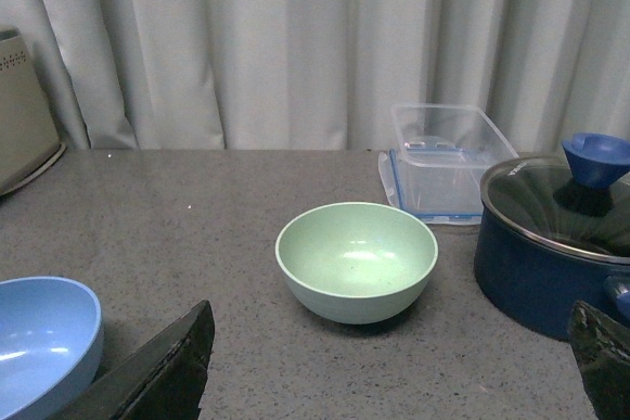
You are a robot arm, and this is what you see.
[INFO] left/right shift for the blue bowl @ (51, 331) (meters): 0.243 to the left
[INFO] the blue bowl @ (51, 331) above/below tool axis (wrist cam) (meters): 0.180 down
[INFO] the blue bowl @ (51, 331) distance to camera (meters): 0.339
